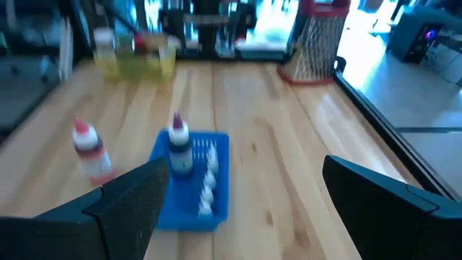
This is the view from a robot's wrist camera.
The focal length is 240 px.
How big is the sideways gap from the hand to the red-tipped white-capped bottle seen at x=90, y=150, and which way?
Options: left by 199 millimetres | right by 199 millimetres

left by 199 millimetres

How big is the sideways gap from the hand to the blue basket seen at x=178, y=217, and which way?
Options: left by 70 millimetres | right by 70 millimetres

left by 70 millimetres

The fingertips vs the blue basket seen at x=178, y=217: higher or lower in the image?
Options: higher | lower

higher

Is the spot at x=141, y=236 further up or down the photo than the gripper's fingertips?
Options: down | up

down

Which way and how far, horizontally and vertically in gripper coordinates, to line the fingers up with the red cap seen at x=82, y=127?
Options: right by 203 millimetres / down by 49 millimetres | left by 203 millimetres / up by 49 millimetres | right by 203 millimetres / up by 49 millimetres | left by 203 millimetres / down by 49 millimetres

left by 203 millimetres / down by 49 millimetres

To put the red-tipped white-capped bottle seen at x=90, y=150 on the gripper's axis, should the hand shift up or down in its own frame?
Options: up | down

down

